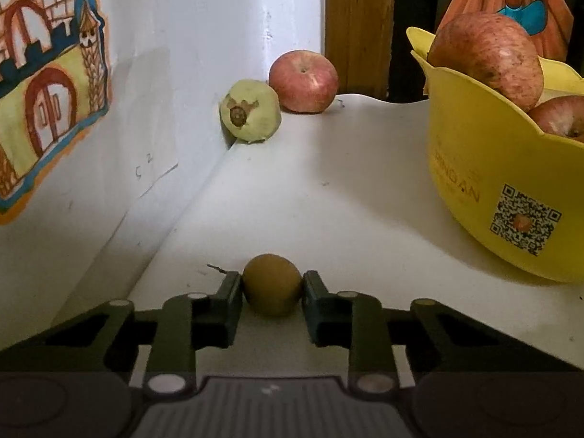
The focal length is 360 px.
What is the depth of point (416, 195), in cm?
23.1
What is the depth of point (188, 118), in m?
0.225
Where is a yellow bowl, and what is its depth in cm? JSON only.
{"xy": [556, 217], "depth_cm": 11.6}
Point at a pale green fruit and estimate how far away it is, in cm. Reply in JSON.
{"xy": [250, 111], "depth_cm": 27.0}
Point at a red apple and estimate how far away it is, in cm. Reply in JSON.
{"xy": [303, 81], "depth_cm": 31.7}
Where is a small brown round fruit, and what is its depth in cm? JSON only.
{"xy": [272, 290], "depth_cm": 14.1}
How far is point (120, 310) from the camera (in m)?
0.089
